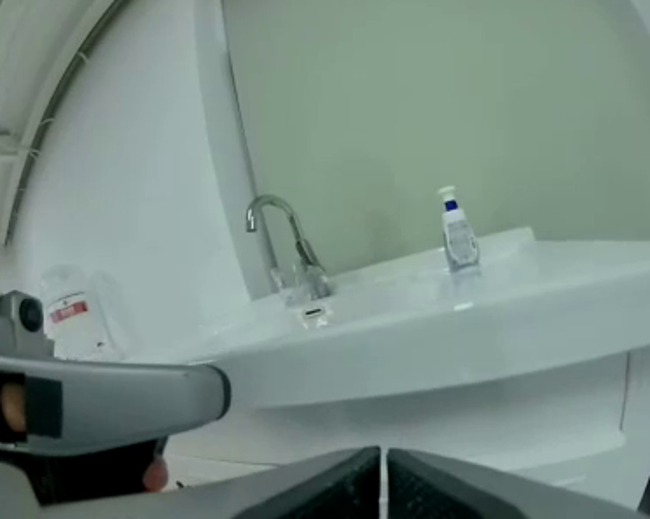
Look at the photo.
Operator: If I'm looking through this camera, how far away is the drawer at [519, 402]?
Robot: Around 136 millimeters.
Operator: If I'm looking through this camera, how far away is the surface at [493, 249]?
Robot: Around 499 millimeters.
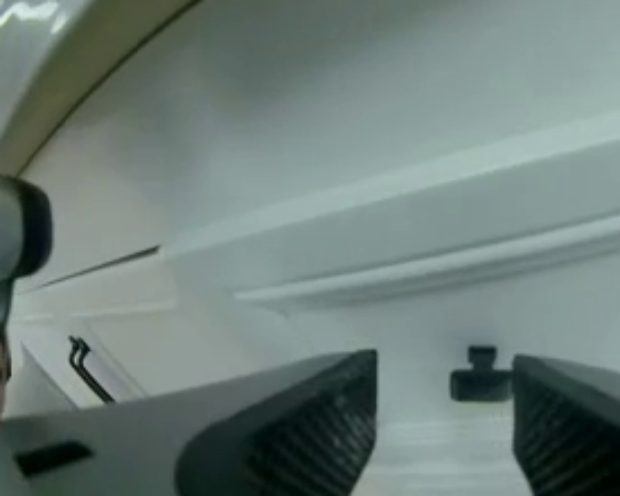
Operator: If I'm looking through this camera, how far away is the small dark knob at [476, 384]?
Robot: Around 153 millimeters.
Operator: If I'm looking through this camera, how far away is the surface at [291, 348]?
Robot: Around 208 millimeters.
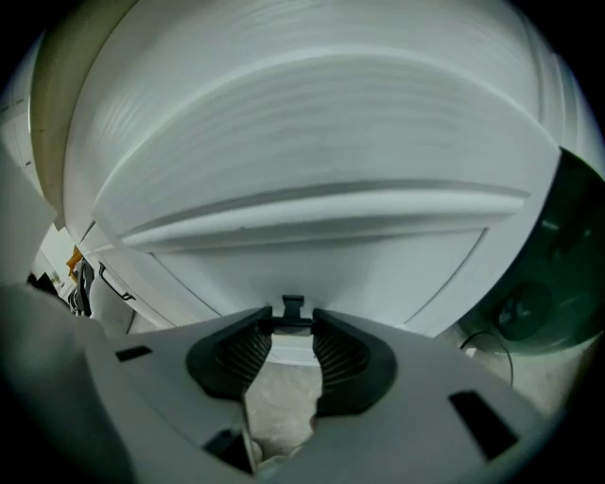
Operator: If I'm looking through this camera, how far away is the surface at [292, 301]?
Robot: Around 115 millimeters.
